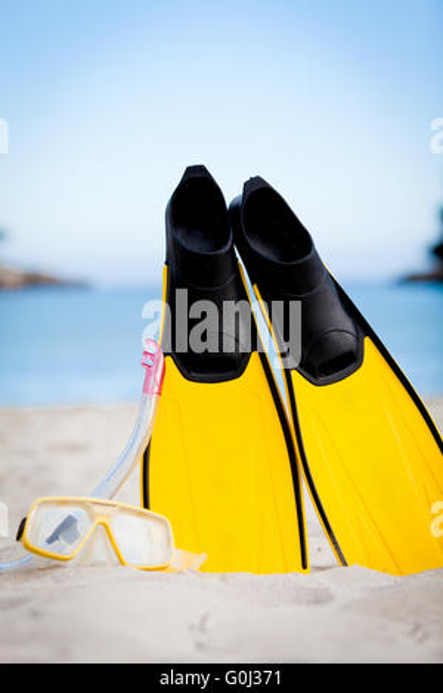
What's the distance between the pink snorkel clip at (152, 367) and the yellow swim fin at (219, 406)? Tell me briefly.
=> 4.6 inches
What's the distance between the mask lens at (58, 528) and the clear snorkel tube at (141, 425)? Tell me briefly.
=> 7.1 inches
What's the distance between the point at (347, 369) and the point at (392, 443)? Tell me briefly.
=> 4.5 inches
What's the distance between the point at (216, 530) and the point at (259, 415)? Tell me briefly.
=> 6.5 inches
